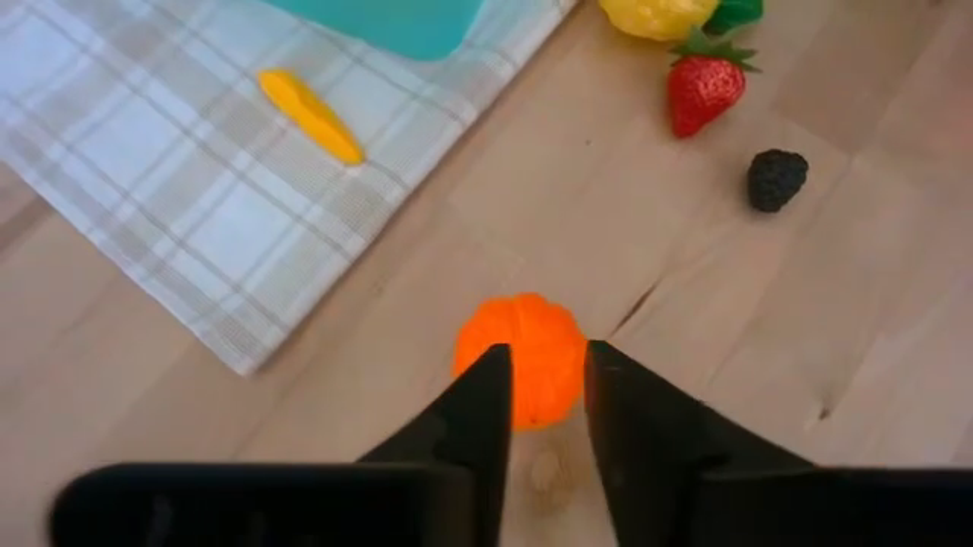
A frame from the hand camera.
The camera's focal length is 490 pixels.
Across and up/down, how far is the dark blackberry from where the TCP is pointing?

11.3cm to the right, then 2.4cm up

Across and up/down, how far is the strawberry from where the TCP is pointing?

8.2cm to the right, then 6.1cm up

What distance along the pointing axis separates the jaws from the strawberry?

13.2cm

